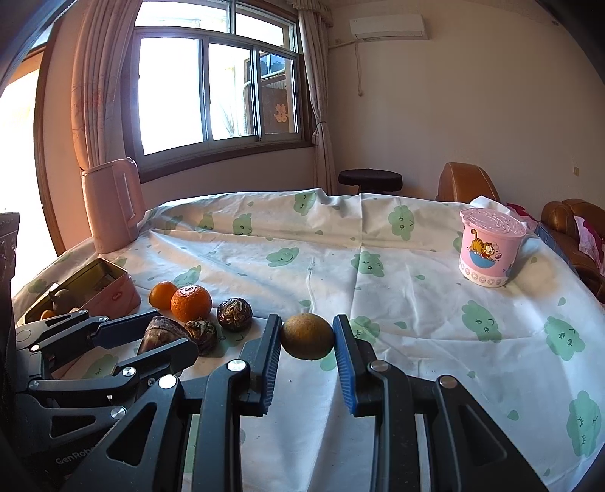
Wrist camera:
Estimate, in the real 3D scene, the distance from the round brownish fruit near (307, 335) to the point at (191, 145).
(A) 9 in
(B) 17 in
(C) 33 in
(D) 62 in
D
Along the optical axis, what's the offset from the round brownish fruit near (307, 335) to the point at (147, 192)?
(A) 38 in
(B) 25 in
A
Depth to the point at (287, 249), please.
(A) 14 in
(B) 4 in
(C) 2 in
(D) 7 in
A
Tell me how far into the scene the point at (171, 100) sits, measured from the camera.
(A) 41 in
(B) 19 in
A
